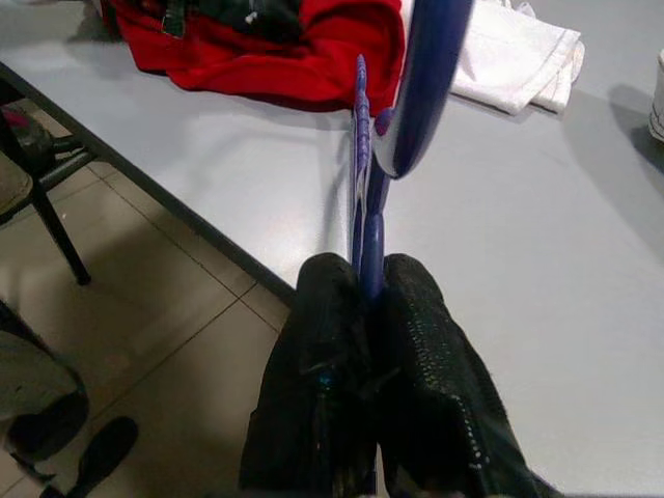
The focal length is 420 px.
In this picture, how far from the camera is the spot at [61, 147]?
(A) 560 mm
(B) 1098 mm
(B) 1098 mm
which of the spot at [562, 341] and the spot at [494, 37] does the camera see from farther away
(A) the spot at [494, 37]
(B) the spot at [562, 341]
(A) the spot at [494, 37]
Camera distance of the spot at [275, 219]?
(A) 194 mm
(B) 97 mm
(A) 194 mm
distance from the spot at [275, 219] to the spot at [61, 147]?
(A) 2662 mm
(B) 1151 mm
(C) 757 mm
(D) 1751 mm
(B) 1151 mm
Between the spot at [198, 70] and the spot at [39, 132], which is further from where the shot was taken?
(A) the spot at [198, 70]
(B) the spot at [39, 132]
(B) the spot at [39, 132]
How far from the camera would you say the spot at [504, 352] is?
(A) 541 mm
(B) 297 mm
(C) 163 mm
(C) 163 mm
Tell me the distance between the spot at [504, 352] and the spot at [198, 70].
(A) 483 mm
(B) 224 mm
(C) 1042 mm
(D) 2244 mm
(B) 224 mm
